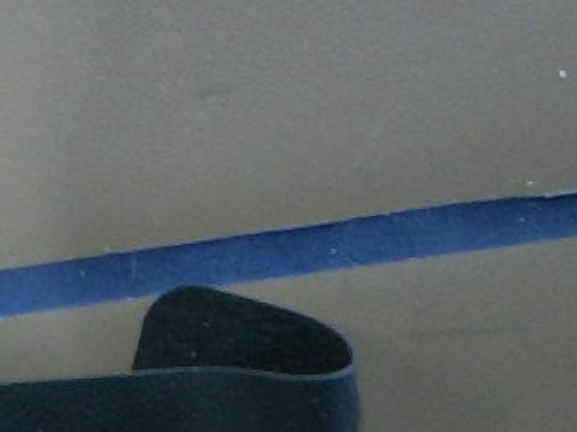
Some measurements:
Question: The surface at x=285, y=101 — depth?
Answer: It's about 16.8cm away.

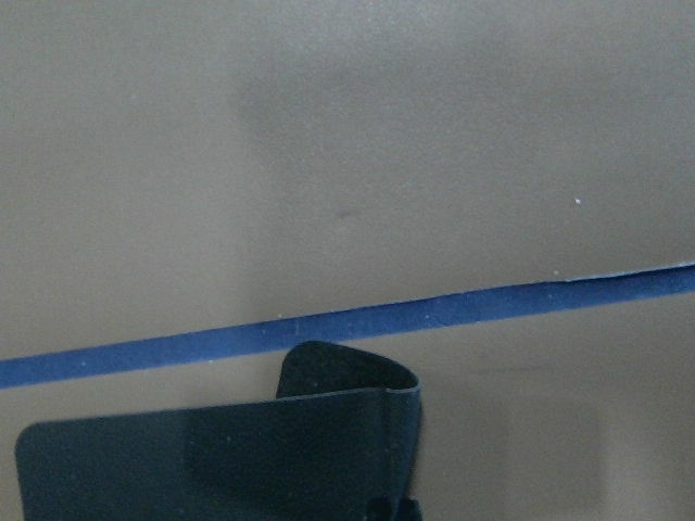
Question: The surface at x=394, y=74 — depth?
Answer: It's about 16.2cm away.

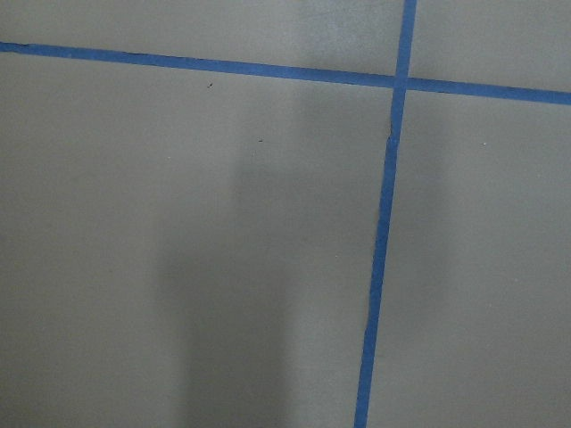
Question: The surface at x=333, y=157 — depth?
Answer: It's about 34.3cm away.

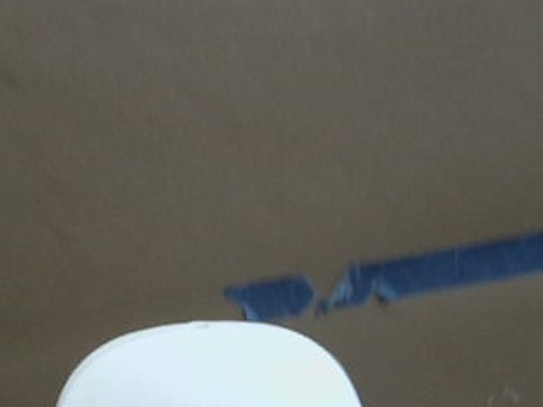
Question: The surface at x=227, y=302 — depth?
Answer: It's about 19.3cm away.

